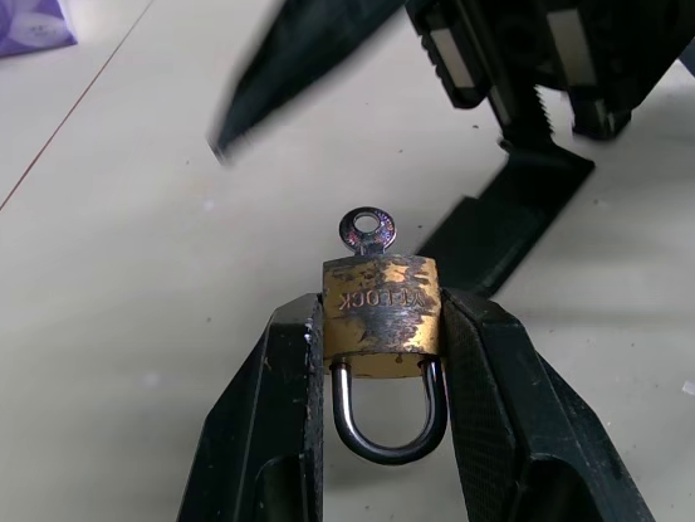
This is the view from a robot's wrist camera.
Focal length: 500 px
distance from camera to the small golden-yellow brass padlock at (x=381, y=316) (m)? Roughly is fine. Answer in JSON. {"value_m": 0.09}
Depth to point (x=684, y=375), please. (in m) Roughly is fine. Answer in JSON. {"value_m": 0.17}
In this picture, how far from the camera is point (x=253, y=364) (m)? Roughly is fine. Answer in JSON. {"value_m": 0.07}
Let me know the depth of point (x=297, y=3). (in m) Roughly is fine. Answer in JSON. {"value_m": 0.08}
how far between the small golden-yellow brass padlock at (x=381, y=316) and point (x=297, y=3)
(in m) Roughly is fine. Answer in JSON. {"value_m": 0.06}
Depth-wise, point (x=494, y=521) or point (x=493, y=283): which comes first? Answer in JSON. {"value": "point (x=494, y=521)"}
